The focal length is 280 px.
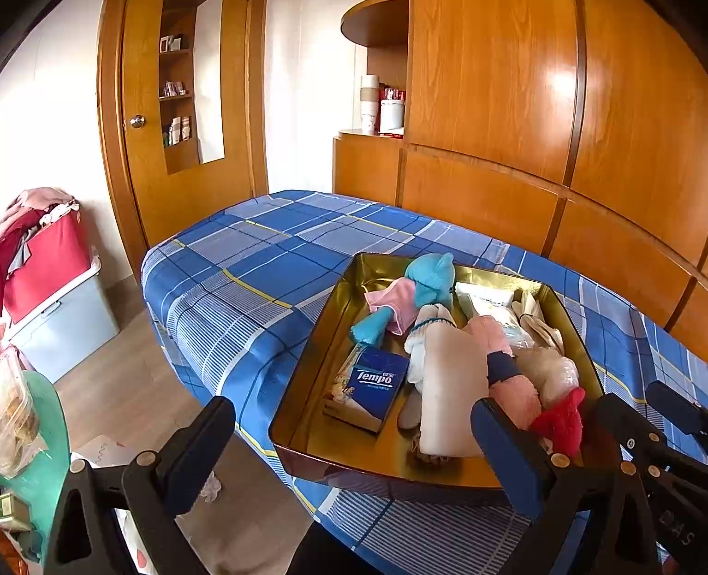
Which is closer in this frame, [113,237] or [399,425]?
[399,425]

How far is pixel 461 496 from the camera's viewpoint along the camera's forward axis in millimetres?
134

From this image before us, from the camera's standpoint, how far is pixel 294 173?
1609 mm

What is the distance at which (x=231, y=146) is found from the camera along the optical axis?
1482mm

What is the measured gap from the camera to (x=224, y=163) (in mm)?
1482

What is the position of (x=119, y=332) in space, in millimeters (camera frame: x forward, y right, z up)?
(987, -1106, -181)

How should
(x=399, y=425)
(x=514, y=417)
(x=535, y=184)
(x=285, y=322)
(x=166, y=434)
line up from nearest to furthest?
(x=514, y=417) < (x=399, y=425) < (x=285, y=322) < (x=535, y=184) < (x=166, y=434)

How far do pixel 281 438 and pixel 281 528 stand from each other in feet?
1.916

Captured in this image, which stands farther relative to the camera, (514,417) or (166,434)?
(166,434)

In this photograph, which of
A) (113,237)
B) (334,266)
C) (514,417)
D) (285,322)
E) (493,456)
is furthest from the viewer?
(113,237)

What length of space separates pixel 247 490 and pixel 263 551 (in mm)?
178

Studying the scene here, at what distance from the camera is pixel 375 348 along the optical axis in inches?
10.19

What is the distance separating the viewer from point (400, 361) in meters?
0.246

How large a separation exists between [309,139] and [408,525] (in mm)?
1644

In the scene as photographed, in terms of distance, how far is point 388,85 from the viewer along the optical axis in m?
0.989

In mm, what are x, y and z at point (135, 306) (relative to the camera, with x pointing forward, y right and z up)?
(1145, -1124, -70)

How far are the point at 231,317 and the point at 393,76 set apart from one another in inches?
46.50

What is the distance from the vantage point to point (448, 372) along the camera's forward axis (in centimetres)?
18.2

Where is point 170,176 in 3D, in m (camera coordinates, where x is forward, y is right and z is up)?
(1.224, -0.984, 0.628)

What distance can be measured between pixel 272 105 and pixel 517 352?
1.830 meters

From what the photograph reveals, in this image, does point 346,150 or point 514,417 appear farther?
point 346,150

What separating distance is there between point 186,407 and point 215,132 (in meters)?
1.521

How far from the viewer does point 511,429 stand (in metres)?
0.077
